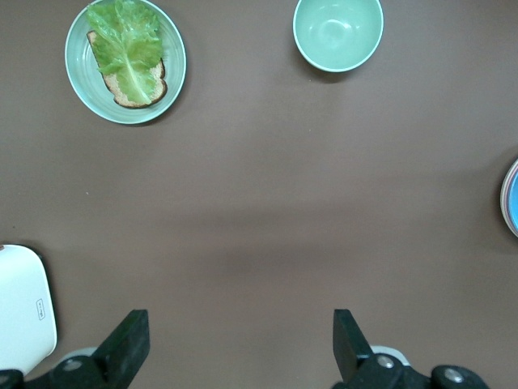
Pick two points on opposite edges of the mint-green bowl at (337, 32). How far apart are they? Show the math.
Real size ≈ 13.1 cm
Edge pixels: (295, 36), (381, 36)
Size in pixels = 381 - 295 = 86 px
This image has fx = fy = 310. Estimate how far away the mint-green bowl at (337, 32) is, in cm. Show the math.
Distance = focal length * real size / size in pixels = 310 * 13.1 / 86 = 47.2 cm
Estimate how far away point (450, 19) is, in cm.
50.4
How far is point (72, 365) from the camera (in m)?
0.10
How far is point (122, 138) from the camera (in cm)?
55.0
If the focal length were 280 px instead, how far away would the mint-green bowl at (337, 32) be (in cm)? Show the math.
Distance = focal length * real size / size in pixels = 280 * 13.1 / 86 = 42.7 cm
